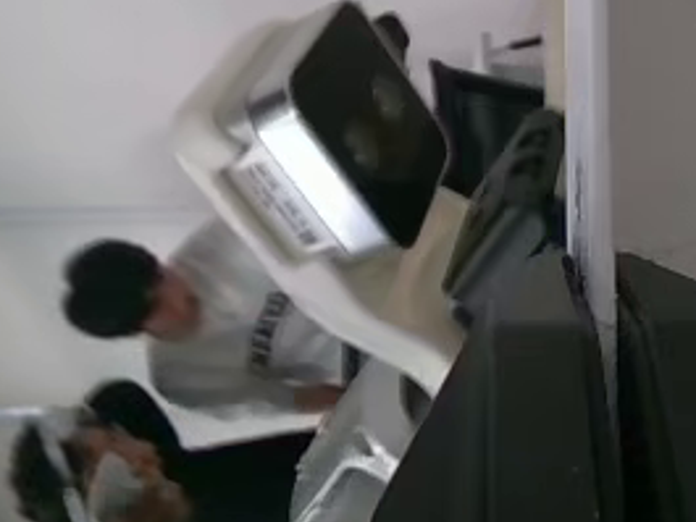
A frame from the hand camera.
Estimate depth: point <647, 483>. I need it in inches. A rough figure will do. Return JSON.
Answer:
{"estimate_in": 3}
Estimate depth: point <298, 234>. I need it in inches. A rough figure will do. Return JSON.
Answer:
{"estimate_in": 7}
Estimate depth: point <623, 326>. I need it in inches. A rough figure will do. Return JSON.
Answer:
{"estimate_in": 3}
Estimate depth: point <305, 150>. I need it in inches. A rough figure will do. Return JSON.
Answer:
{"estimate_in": 7}
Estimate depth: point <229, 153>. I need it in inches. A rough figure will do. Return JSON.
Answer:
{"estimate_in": 7}
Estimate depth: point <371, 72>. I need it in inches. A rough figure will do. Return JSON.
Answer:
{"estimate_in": 7}
